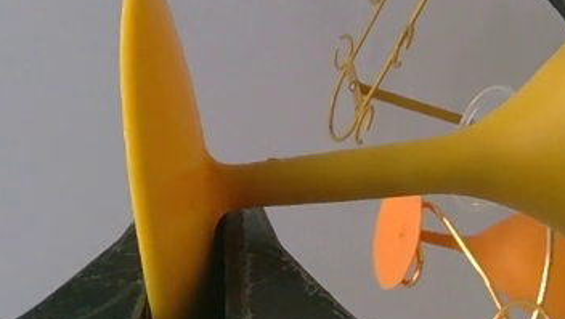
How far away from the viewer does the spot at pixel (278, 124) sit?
710mm

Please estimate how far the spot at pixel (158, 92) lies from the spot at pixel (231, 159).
597mm

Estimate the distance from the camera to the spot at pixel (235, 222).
117mm

